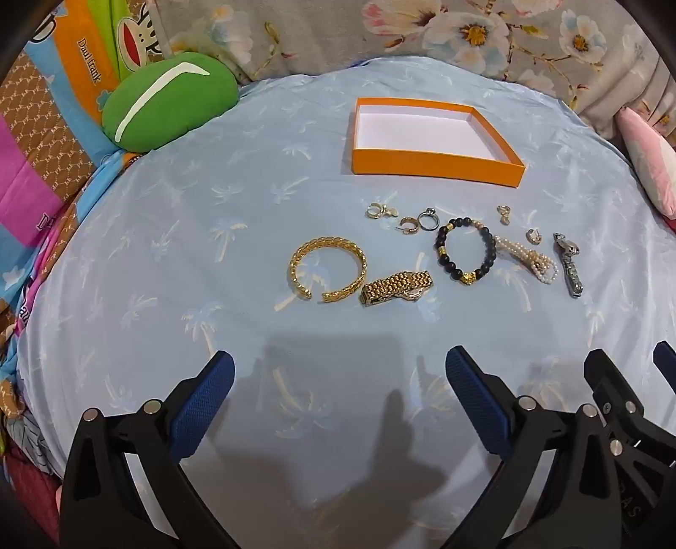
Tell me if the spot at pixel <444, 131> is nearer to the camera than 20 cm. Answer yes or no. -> no
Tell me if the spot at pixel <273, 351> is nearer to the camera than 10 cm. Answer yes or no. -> no
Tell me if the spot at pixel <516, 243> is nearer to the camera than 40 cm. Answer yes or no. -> yes
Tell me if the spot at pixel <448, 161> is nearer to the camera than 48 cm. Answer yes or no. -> yes
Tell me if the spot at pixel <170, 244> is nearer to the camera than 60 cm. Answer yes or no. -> yes
